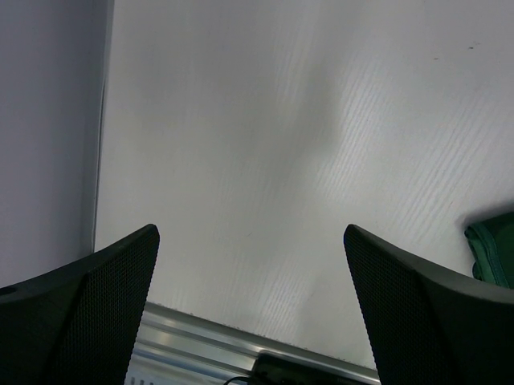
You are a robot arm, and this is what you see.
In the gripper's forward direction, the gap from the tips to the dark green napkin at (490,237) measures 3.9 cm.
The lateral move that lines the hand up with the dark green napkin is 17.4 cm right.
